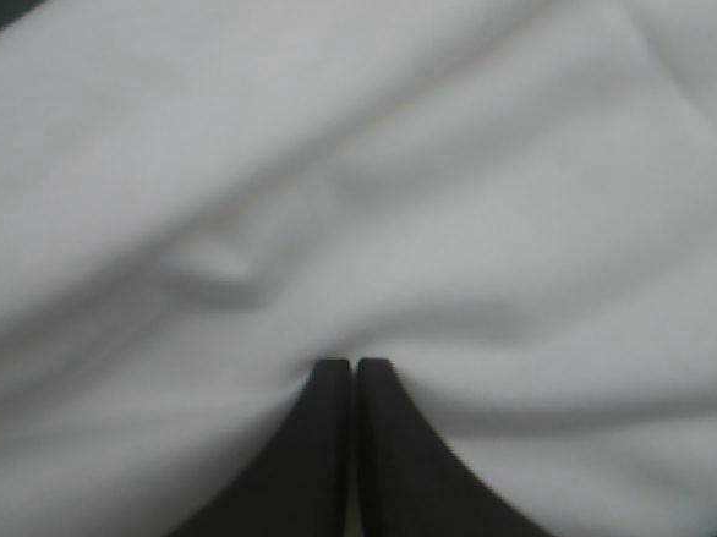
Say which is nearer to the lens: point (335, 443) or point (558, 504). point (335, 443)
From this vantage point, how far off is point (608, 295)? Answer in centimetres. 13.1
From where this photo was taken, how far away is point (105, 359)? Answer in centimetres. 11.9
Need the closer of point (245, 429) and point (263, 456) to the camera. point (263, 456)
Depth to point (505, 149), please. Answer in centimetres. 12.6
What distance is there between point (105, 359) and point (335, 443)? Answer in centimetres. 5.6
